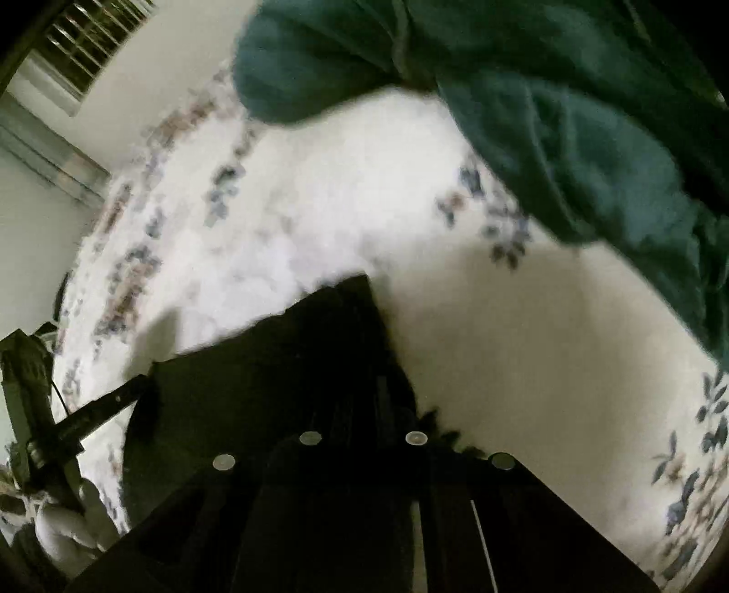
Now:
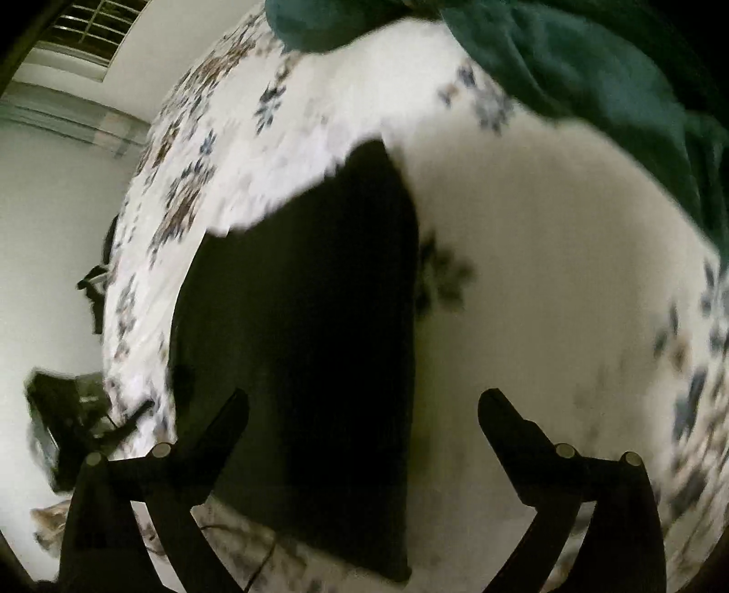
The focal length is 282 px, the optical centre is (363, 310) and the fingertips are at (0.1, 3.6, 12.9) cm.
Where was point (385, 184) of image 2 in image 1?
[365, 334]
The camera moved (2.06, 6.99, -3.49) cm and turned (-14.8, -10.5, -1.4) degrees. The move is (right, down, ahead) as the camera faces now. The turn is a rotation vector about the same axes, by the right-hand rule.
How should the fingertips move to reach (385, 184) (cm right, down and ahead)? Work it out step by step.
In image 1: (365, 334)
Lens distortion: too large to triangulate
Depth by eye ≈ 18.9 cm
Right of the camera ≈ 1.6 cm
Down from the camera ≈ -9.2 cm
From the fingertips = (right, down, depth) - fingertips = (1.6, -9.2, 18.9) - (0.1, 3.6, 12.9) = (1.5, -12.8, 6.0) cm
Between the fingers? no
